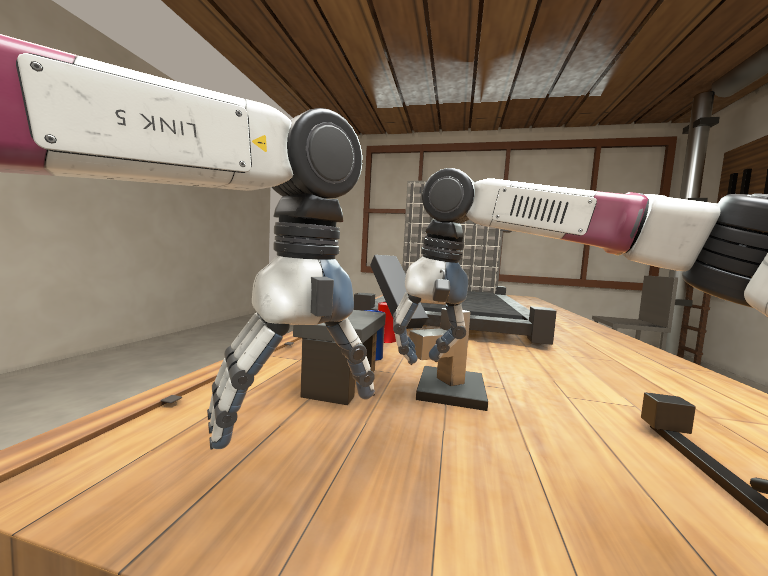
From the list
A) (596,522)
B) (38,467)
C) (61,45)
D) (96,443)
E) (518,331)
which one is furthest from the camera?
(61,45)

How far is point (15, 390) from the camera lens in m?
2.175

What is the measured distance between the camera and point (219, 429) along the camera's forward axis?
0.249m

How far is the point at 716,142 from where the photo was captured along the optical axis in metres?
3.514

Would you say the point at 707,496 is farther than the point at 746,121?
No

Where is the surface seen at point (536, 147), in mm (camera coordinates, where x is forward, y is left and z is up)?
(4162, -2063, 1900)

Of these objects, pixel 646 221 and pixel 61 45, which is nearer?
pixel 646 221

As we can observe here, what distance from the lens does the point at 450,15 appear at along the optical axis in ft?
7.809

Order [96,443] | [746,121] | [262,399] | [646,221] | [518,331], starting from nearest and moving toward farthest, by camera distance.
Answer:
[646,221] < [96,443] < [262,399] < [518,331] < [746,121]

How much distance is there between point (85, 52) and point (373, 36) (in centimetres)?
262.8

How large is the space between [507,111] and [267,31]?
2.778 m

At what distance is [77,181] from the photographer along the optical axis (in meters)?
2.809

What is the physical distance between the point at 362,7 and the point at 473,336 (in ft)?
8.638

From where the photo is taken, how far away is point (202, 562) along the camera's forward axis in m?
0.276

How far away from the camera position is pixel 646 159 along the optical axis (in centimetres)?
393.7

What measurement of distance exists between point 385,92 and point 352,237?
206.8 centimetres

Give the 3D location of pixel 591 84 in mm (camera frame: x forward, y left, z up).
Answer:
(3158, -2130, 2089)

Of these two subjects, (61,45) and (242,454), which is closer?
(242,454)

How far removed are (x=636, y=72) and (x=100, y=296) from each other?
5633 millimetres

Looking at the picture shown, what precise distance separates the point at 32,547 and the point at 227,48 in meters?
3.789

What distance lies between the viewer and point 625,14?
7.487 feet

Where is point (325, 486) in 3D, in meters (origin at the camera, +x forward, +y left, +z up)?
(0.376, 0.072, -0.243)

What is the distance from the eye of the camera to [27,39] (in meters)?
2.427
